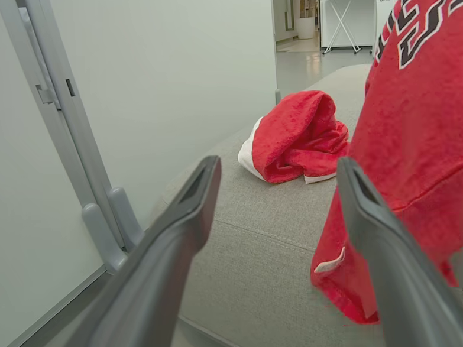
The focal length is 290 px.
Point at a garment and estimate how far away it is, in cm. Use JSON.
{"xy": [294, 146], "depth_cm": 41.9}
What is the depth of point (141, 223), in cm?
75.6
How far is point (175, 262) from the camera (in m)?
0.070
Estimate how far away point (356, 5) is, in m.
3.533
